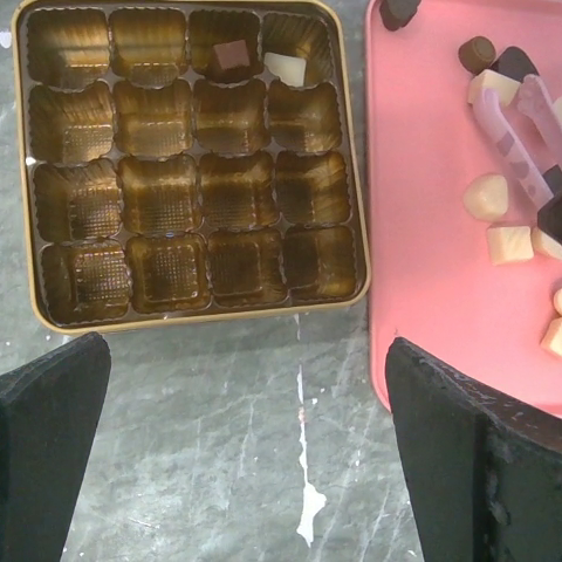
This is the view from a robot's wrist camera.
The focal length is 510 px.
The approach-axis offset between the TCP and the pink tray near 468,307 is 131 millimetres.
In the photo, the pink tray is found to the right of the gripper.
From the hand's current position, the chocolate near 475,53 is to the right.
